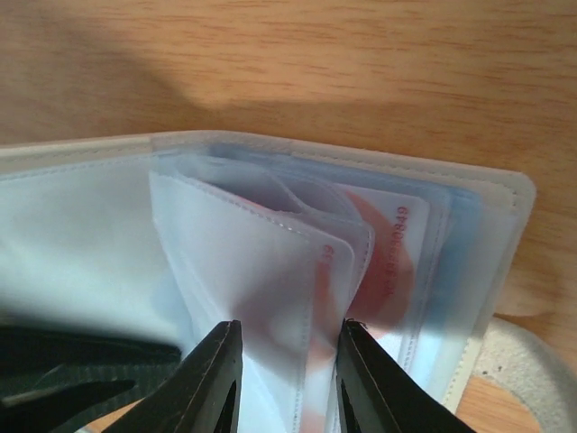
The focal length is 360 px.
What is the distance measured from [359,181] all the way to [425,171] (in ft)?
0.053

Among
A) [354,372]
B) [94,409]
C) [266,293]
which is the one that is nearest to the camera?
[354,372]

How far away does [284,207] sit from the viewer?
0.095 metres

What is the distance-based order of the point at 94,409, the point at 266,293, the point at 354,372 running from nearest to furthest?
1. the point at 354,372
2. the point at 266,293
3. the point at 94,409

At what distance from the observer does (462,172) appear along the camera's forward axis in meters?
0.083

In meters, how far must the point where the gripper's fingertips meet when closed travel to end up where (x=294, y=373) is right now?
0.012

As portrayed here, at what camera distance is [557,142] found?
2.91 inches

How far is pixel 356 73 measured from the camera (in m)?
0.084

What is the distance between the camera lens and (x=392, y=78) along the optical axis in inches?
3.20

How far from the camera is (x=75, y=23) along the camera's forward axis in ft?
0.363

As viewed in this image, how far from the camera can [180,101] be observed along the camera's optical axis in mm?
107

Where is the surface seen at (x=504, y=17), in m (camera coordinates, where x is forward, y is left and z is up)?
(0.069, -0.043, 0.039)

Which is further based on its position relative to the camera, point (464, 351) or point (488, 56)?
point (464, 351)

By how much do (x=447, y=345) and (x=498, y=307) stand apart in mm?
17

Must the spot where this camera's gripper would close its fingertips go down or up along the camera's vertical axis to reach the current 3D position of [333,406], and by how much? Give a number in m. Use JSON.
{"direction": "down", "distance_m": 0.025}

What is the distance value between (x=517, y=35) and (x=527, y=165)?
2.7 centimetres

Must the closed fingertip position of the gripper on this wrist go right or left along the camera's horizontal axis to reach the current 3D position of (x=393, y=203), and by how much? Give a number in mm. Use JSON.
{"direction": "right", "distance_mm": 26}

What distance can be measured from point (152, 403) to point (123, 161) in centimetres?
6.0

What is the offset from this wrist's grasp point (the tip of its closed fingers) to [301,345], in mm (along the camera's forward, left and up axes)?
(0, -4, -2)

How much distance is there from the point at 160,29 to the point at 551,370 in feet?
0.468

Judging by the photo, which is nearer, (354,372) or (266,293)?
(354,372)

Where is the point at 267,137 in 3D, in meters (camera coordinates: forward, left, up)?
(0.098, 0.005, 0.021)

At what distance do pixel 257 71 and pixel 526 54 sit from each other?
0.199ft

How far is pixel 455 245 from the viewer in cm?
8.8

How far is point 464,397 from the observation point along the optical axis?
0.357ft

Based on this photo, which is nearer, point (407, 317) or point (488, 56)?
point (488, 56)

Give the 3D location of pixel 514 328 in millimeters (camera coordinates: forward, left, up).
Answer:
(94, -61, -31)
